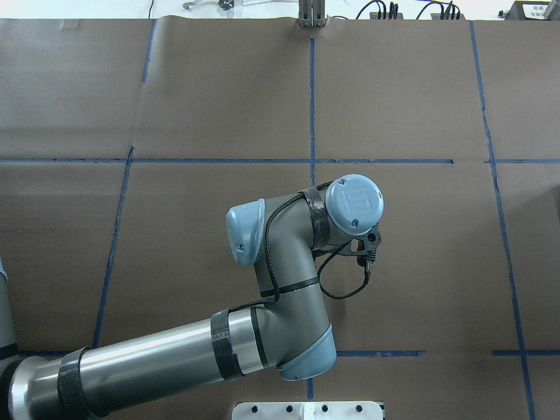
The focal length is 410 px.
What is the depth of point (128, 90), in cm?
96.3
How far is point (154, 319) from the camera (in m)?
0.777
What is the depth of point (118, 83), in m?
0.972
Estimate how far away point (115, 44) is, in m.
1.014
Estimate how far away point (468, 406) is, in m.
0.730
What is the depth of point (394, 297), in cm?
79.4
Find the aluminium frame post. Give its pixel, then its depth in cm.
(311, 13), 99.1 cm
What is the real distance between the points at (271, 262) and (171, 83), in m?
0.671
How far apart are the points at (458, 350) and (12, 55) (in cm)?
121.0
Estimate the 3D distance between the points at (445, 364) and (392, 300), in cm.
14.8
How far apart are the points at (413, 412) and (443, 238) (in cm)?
33.4
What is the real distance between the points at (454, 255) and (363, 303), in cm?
21.0
